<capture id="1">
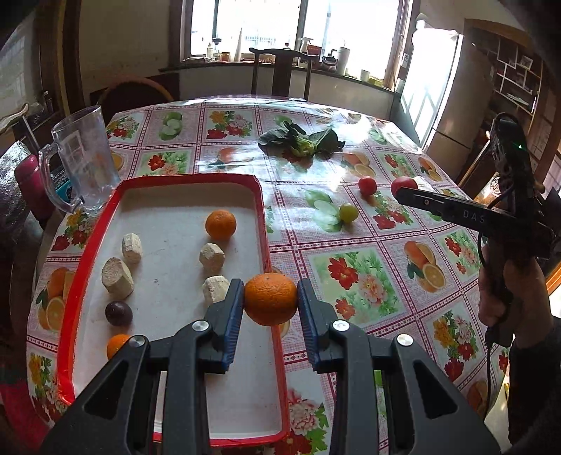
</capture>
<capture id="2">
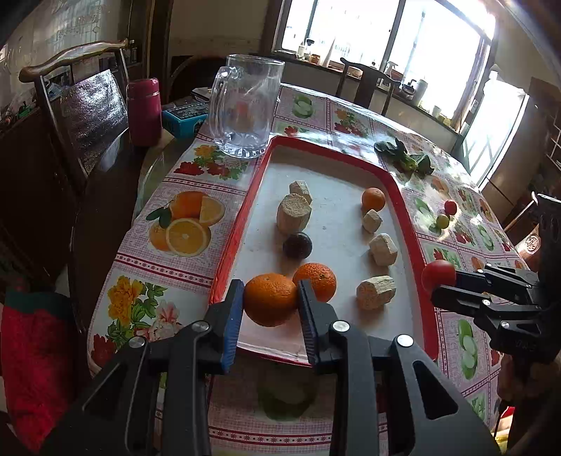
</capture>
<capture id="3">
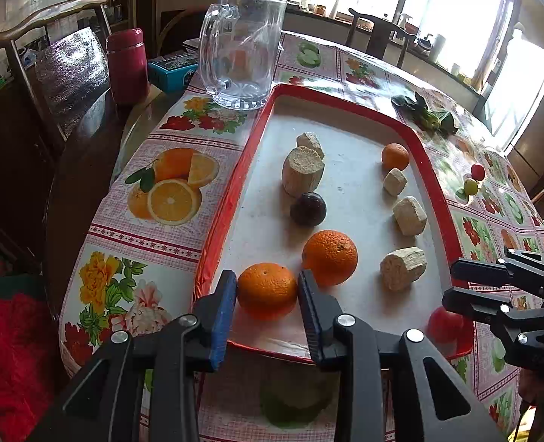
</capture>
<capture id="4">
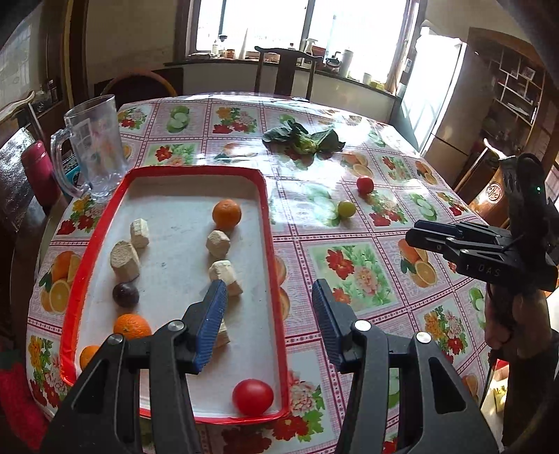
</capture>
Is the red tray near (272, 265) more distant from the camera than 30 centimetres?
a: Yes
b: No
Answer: b
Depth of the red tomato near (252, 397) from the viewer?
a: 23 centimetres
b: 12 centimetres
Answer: b
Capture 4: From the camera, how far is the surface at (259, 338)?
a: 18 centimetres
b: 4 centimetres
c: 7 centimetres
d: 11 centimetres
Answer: a
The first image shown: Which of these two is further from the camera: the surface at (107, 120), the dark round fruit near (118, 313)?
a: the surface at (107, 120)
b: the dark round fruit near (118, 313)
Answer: a
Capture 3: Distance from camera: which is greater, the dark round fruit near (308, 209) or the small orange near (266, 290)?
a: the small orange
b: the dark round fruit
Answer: b
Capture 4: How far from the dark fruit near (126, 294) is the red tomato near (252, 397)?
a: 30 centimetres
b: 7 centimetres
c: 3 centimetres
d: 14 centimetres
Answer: d
